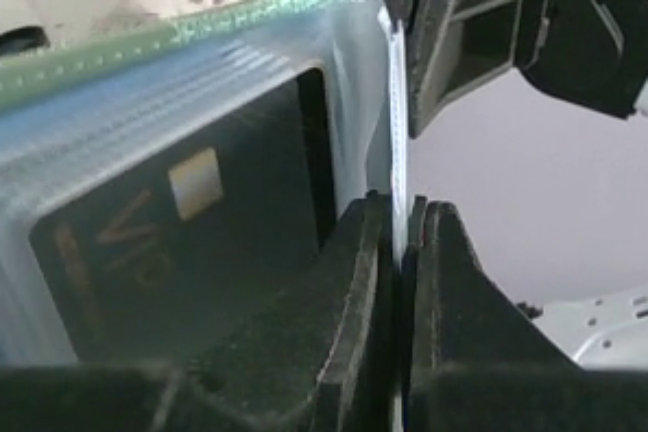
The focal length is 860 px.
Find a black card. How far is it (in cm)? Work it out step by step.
Location: (184, 243)
Endpoints: (61, 316), (330, 167)
Size in pixels = √((330 - 61)² + (316 - 167)²) = 308 px
Physical size ≈ 5.1 cm
Depth = focal length · physical size / size in pixels = 860 · 5.1 / 308 = 14.2 cm
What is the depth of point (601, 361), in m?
0.472
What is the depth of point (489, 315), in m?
0.091
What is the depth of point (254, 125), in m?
0.139
